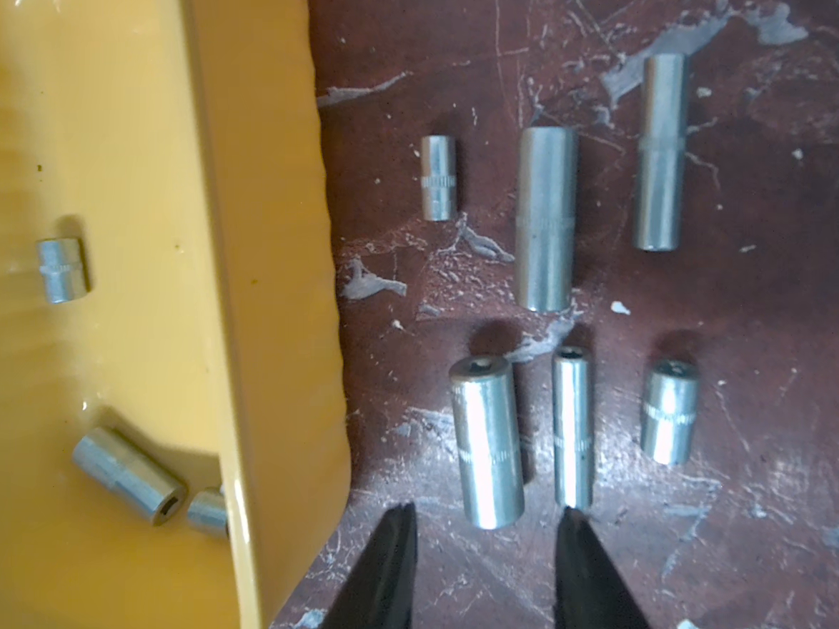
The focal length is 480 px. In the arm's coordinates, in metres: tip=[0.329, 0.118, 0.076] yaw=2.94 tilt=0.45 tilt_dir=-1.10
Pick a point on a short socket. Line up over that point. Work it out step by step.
Short socket: at (674, 384)
Going straight down, the gripper lands at: (541, 398)
Error right in the image ≈ 0.039 m
Error up in the image ≈ 0.014 m
Image right, in the arm's axes = (cos(yaw), sin(yaw)) = (cos(2.94), sin(2.94)) = (-0.980, 0.200)
Image up, in the arm's axes = (-sin(yaw), cos(yaw)) = (-0.200, -0.980)
Move = error right × image right + error up × image up = 0.039 × (-0.980, 0.200) + 0.014 × (-0.200, -0.980) = (-0.041, -0.006) m
Target = tip + move = (0.329, 0.118) + (-0.041, -0.006) = (0.288, 0.112) m
Distance to move = √((-0.041)² + (-0.006)²) = 0.041 m
Lined up to begin with (within 0.02 m)? 0.041 ≥ 0.02, so no
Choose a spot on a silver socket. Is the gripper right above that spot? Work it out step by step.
Silver socket: at (479, 376)
Going straight down, the gripper lands at: (541, 398)
Error right in the image ≈ -0.017 m
Error up in the image ≈ 0.012 m
Image right, in the arm's axes = (cos(yaw), sin(yaw)) = (cos(2.94), sin(2.94)) = (-0.980, 0.200)
Image up, in the arm's axes = (-sin(yaw), cos(yaw)) = (-0.200, -0.980)
Move = error right × image right + error up × image up = -0.017 × (-0.980, 0.200) + 0.012 × (-0.200, -0.980) = (0.014, -0.015) m
Target = tip + move = (0.329, 0.118) + (0.014, -0.015) = (0.343, 0.103) m
Distance to move = √(0.014² + (-0.015)²) = 0.021 m
Lined up (within 0.02 m)? 0.021 ≥ 0.02, so no
